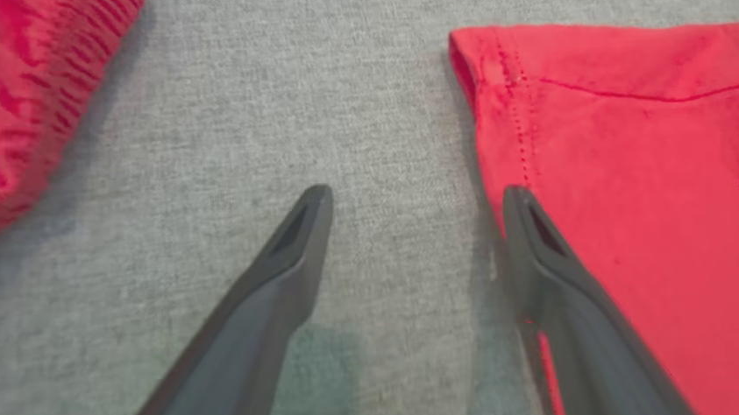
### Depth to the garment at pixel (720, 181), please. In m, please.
0.127

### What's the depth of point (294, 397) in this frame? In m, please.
0.100

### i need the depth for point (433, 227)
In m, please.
0.113

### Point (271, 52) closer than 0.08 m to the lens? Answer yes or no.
No.

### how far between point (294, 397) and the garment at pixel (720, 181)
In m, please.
0.142

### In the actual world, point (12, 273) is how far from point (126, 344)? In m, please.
0.031

